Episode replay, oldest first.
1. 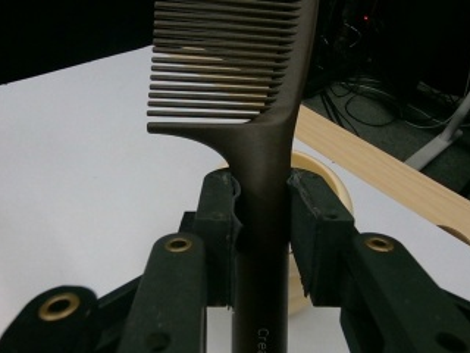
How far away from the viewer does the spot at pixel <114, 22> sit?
~781 millimetres

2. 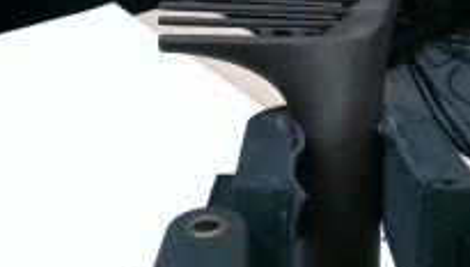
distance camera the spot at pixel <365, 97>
~94 millimetres

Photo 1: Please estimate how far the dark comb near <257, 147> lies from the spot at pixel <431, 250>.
~282 millimetres

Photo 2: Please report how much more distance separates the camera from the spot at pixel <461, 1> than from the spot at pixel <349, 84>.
~1697 millimetres

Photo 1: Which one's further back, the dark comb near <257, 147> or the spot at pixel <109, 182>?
the spot at pixel <109, 182>

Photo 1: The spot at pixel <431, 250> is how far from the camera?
~299 millimetres

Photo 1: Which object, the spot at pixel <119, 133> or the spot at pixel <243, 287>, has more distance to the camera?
the spot at pixel <119, 133>

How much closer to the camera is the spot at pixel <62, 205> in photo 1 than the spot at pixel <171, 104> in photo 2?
82 millimetres

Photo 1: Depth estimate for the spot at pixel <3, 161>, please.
~352 millimetres

